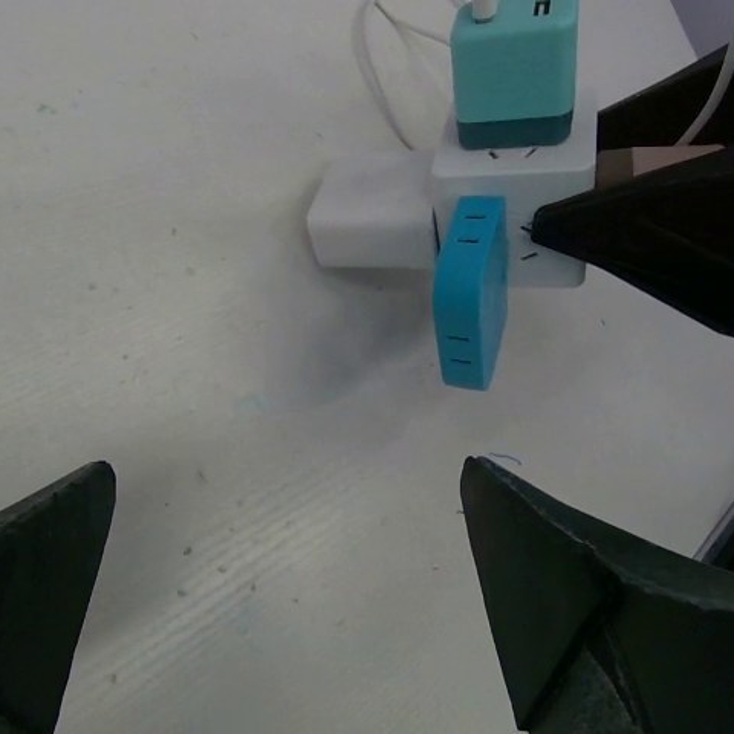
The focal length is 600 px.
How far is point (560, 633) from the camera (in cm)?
9.1
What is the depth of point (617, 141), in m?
0.252
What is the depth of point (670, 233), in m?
0.199
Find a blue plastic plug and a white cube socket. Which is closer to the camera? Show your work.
Blue plastic plug: at (470, 298), depth ≈ 19.6 cm
White cube socket: at (370, 220), depth ≈ 25.4 cm
Depths: 19.6 < 25.4
Closer: blue plastic plug
